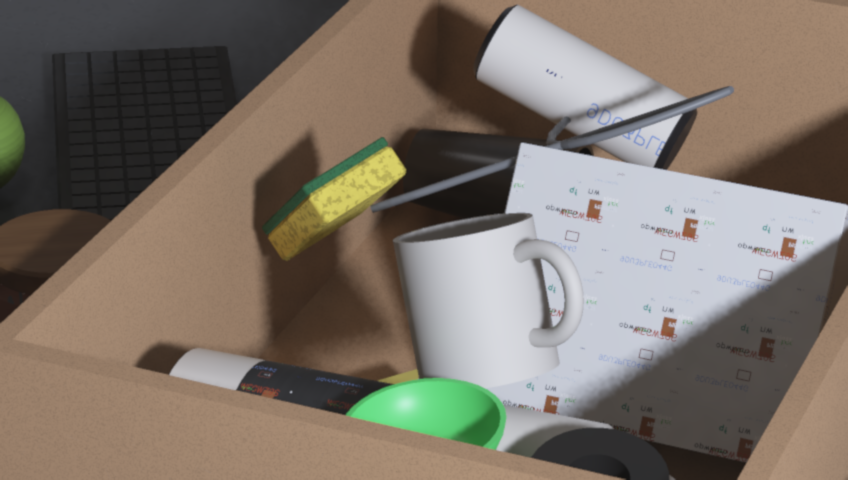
> Checking: how far is the can @ (579,86) from the sponge @ (333,198)?
0.2 meters
> Could you check which is nearer to the camera, the box @ (678,297) or the spot at (268,50)?
the box @ (678,297)
> Measure how far the box @ (678,297) and the spot at (408,209) are from each other.
0.3 meters
